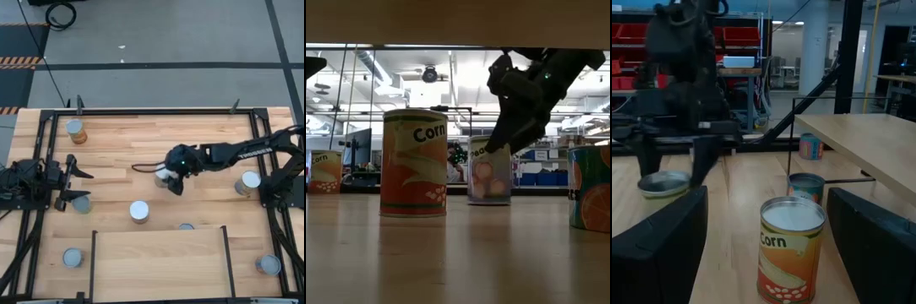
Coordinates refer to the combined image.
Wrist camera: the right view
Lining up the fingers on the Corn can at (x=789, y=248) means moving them 2.9 centimetres to the right and 12.3 centimetres down.
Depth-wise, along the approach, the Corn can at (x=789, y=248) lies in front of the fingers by 12.4 centimetres.
